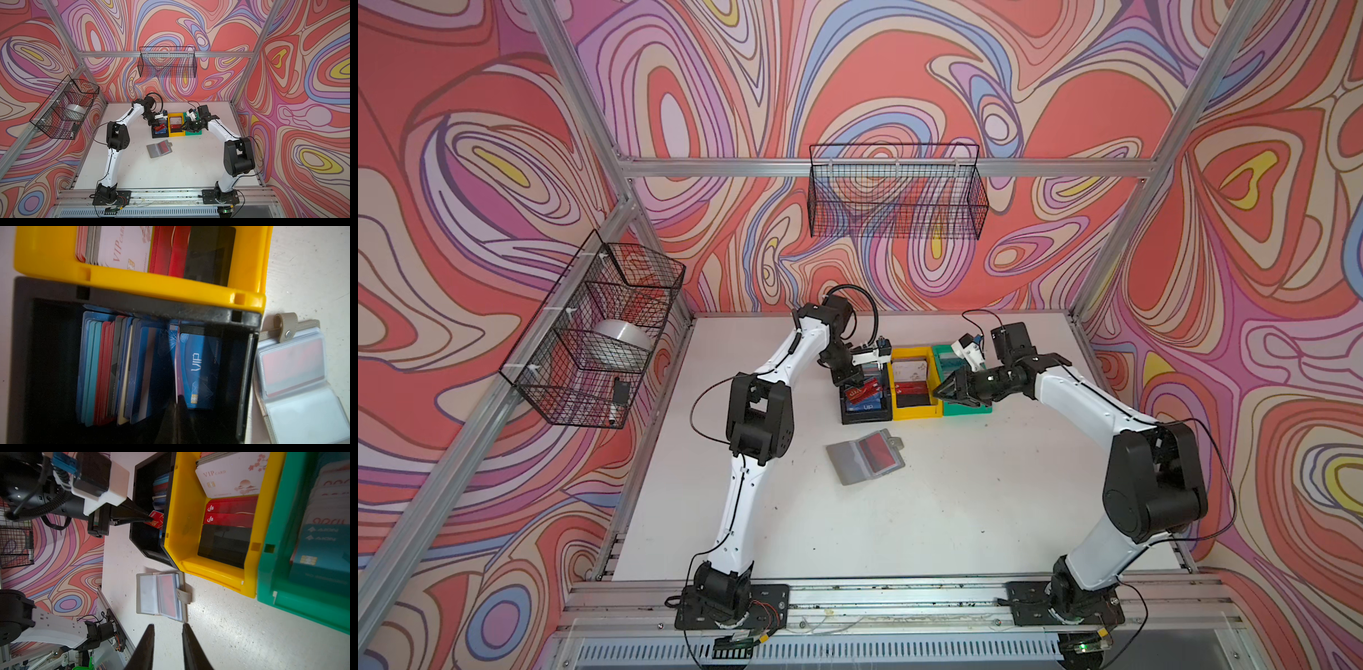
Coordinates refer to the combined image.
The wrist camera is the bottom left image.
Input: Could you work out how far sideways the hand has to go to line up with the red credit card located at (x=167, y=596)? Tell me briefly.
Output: 0.5 cm to the left, roughly.
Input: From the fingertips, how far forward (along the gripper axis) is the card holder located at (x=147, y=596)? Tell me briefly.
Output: 19.7 cm forward.
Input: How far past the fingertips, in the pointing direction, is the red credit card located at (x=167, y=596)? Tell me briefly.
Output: Approx. 16.3 cm.
